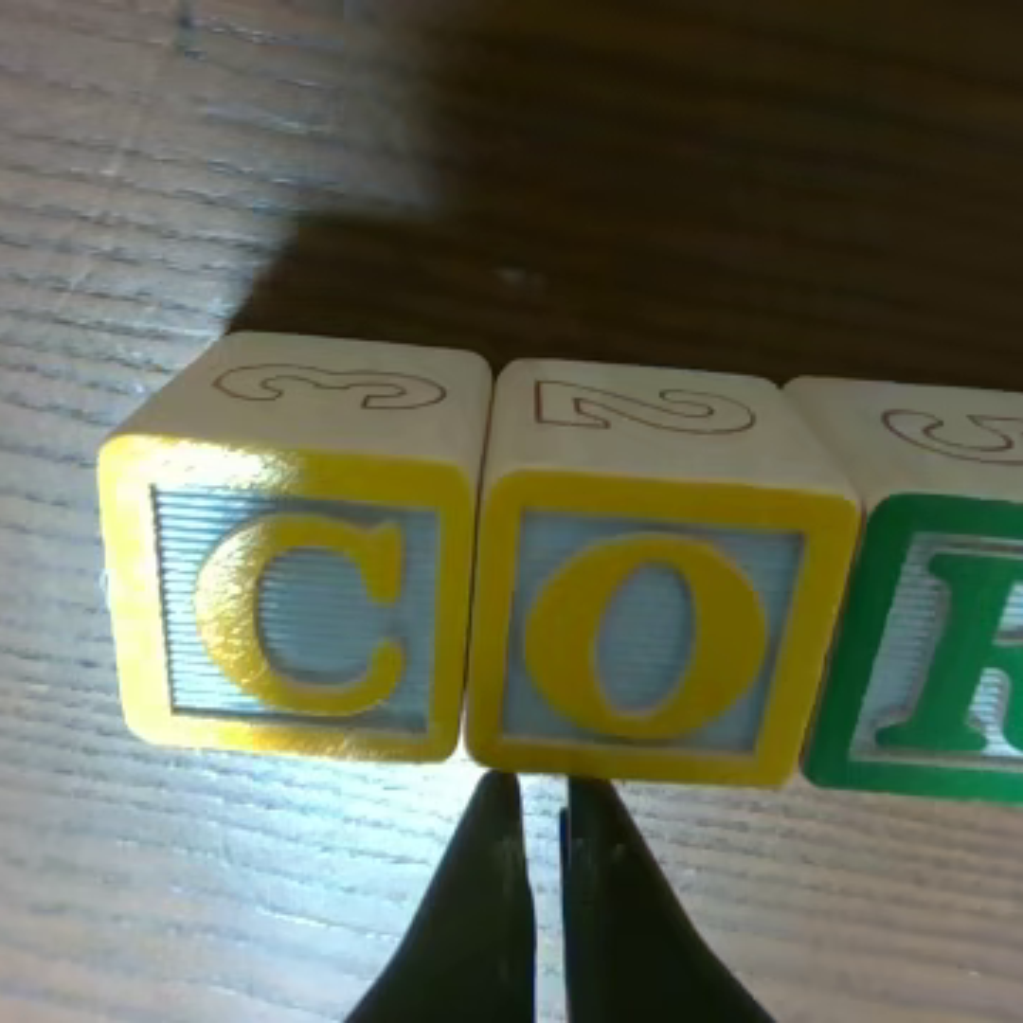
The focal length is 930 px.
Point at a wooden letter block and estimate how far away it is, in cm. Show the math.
Position in the image: (288, 470)
Opposite edges: (103, 529), (471, 560)
Apparent size = √((471 − 103)² + (560 − 529)²) = 369 px
Actual size ≈ 2.9 cm
Depth = focal length × actual size ÷ apparent size = 930 × 2.9 ÷ 369 = 7.3 cm
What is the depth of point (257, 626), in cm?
7.5
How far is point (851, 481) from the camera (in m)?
0.073
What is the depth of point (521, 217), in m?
0.092
